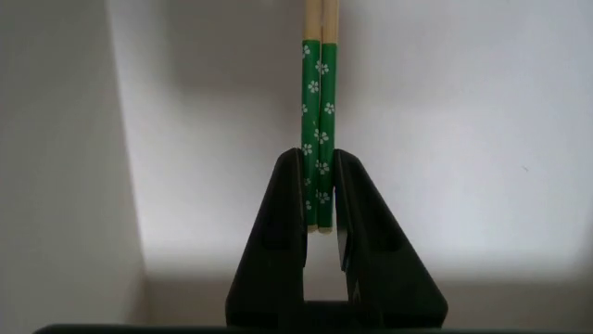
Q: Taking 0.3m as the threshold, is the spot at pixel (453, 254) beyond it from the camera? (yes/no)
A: no
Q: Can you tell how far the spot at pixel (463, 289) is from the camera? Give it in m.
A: Looks like 0.216m.
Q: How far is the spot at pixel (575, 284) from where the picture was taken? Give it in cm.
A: It's roughly 21.6cm from the lens.
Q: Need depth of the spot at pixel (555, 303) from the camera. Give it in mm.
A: I'd say 224mm.
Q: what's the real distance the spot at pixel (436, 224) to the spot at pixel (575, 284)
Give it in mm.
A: Around 121mm.
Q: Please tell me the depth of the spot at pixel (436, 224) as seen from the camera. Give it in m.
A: Approximately 0.196m.
